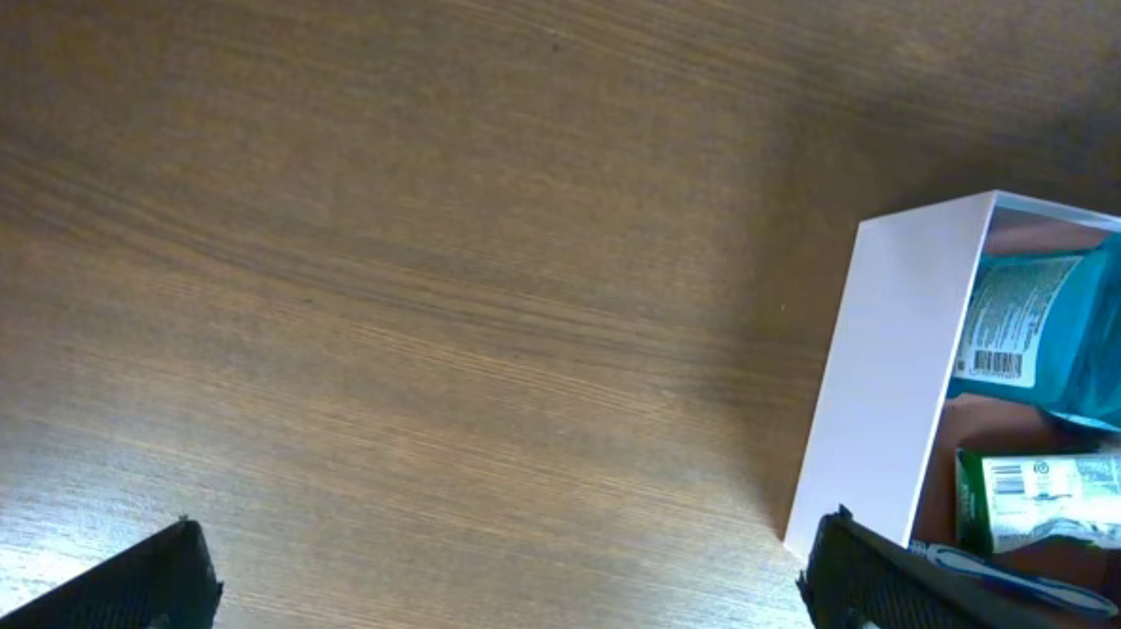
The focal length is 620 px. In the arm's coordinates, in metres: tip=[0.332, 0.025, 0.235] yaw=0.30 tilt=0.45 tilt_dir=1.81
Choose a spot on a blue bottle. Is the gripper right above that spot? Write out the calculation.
Blue bottle: at (1038, 359)
Spot straight below the gripper: (500, 390)
Gap right in the image ≈ 0.220 m
Gap up in the image ≈ 0.024 m
Image right, in the arm's axes = (cos(yaw), sin(yaw)) = (cos(0.30), sin(0.30)) = (0.955, 0.296)
Image up, in the arm's axes = (-sin(yaw), cos(yaw)) = (-0.296, 0.955)
Move = gap right × image right + gap up × image up = 0.220 × (0.955, 0.296) + 0.024 × (-0.296, 0.955) = (0.203, 0.088) m
Target = tip + move = (0.332, 0.025) + (0.203, 0.088) = (0.535, 0.113) m
Distance to move = √(0.203² + 0.088²) = 0.221 m
Lined up (within 0.02 m)? 0.221 ≥ 0.02, so no
